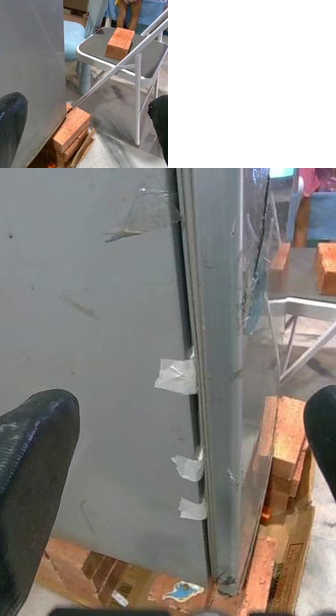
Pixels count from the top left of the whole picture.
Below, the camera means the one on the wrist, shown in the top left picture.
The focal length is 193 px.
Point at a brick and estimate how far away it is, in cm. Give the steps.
Position in the image: (119, 43)
Edge pixels: (108, 40), (130, 46)
Apparent span = sqrt((130 - 108)^2 + (46 - 40)^2) = 23 px
True span: about 10.1 cm
Depth = focal length * true span / apparent span = 193 * 10.1 / 23 = 84.8 cm
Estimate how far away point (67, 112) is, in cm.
85.9
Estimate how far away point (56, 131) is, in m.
0.818
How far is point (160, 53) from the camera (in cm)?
92.8
